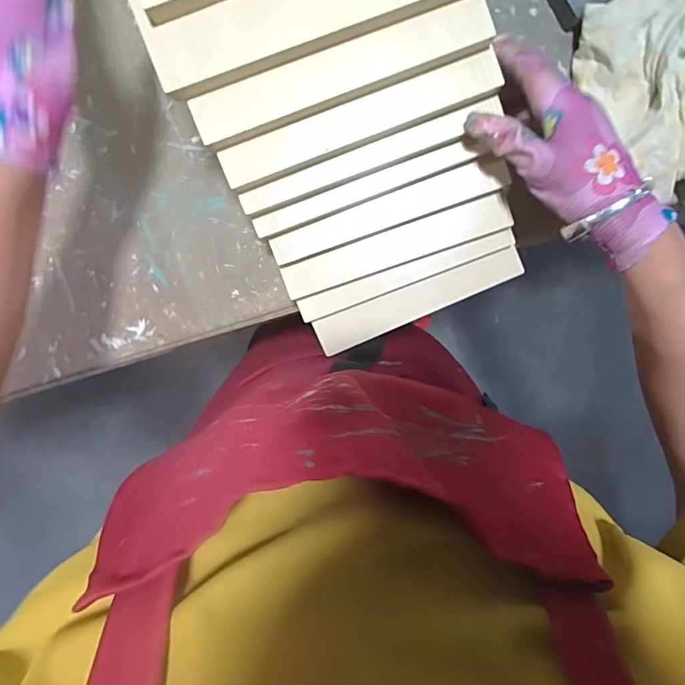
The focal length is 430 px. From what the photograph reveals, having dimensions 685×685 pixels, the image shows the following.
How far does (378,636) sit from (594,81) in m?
0.423

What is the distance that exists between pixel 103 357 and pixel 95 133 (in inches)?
8.23

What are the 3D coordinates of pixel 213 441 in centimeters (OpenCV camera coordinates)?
(-6.5, 4.8, 23.5)

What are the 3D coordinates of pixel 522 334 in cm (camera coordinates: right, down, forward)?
(56.0, -3.4, 127.3)

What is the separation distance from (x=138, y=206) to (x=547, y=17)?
0.417 m

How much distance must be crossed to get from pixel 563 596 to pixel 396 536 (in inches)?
2.72

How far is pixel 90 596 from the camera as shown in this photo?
0.174 metres

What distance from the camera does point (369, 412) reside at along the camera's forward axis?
0.224 metres

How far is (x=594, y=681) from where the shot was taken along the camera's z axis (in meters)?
0.156

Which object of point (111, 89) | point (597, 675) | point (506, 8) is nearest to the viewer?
point (597, 675)

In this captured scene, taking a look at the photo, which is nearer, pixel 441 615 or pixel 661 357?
pixel 441 615

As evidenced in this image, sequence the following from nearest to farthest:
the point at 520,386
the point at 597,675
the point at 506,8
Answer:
the point at 597,675 < the point at 506,8 < the point at 520,386

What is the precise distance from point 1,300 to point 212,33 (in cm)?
19.3

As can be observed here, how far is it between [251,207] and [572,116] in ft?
0.744

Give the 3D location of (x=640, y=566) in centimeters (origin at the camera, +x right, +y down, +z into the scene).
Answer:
(13.3, 9.7, 19.0)

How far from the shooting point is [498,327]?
1.294 m

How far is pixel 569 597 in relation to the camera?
174 millimetres

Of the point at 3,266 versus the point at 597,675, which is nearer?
the point at 597,675

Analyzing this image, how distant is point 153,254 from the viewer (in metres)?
0.408

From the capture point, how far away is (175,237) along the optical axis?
0.406 metres

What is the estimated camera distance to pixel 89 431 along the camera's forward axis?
1.488 m

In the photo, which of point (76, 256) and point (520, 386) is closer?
point (76, 256)

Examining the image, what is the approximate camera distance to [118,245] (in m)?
0.411
